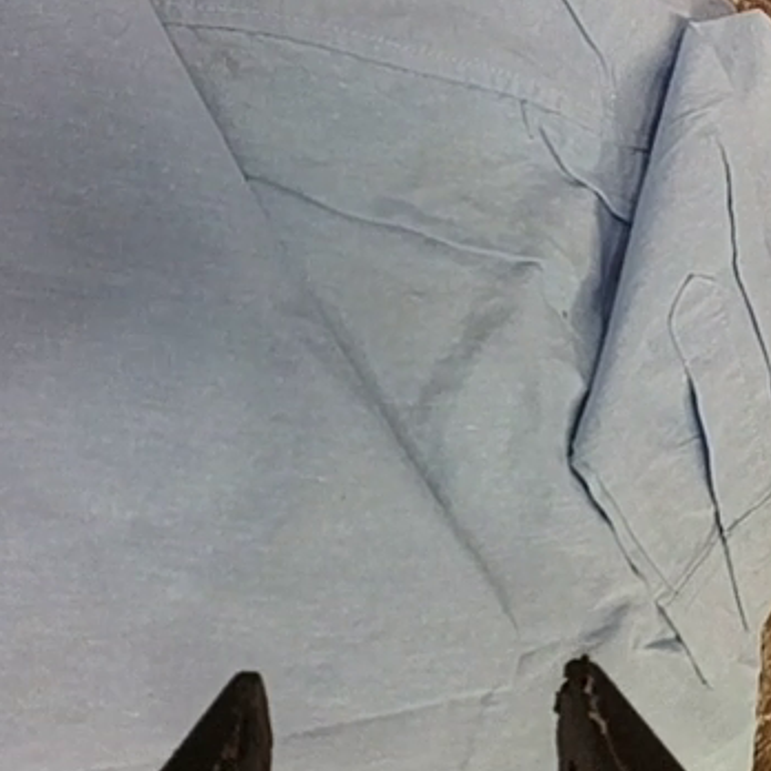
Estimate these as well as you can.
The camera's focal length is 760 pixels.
The planar move that aligns the end effector with the blue cloth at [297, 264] is 0.031 meters to the left and 0.012 meters up.
The z-distance from the camera to the blue cloth is 0.205 meters.
